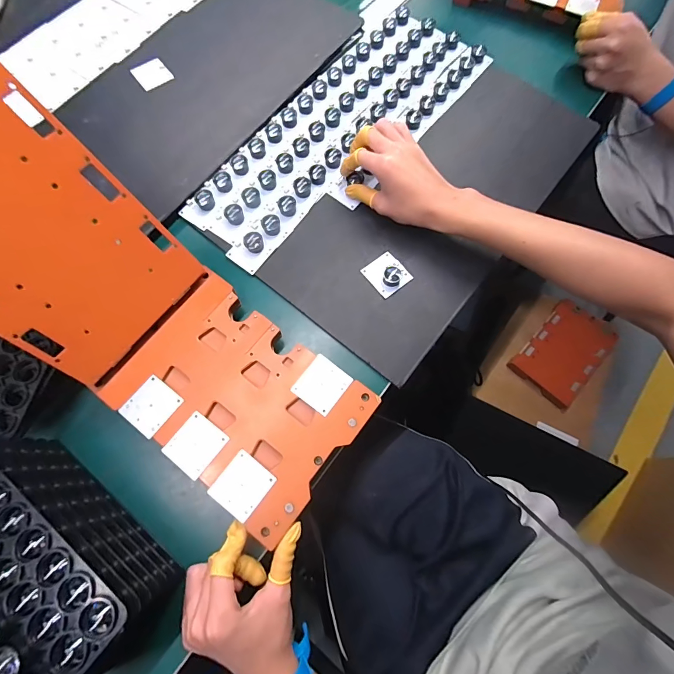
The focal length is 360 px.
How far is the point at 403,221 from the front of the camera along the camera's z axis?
1.415ft

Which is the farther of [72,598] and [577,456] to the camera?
[577,456]

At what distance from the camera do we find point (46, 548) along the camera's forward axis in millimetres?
256

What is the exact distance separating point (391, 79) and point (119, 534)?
2.136 feet

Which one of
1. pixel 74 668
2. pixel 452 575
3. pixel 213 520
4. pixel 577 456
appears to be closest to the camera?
pixel 74 668

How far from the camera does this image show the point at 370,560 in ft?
1.56

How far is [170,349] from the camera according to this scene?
14.88 inches

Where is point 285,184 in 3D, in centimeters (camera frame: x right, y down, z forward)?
(-6.6, -19.8, 47.3)

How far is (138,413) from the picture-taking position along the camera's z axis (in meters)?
0.35

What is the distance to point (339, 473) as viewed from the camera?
0.48 metres

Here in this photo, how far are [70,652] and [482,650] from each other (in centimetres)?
39.2

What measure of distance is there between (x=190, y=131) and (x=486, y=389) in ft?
2.96

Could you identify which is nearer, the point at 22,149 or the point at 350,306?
the point at 22,149

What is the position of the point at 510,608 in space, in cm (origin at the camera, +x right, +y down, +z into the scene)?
(19.4, 30.3, 40.6)

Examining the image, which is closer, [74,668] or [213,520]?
[74,668]

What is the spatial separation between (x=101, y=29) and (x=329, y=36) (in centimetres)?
33.7

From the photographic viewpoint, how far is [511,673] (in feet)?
1.23

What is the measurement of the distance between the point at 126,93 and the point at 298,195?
0.29m

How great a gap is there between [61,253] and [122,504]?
24.3cm

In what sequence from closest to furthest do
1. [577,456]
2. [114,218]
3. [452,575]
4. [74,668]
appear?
[74,668] → [114,218] → [452,575] → [577,456]

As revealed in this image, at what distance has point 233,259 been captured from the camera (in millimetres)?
442

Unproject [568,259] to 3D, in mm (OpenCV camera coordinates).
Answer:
(229, -77, 359)

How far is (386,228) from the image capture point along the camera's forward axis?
0.47 meters
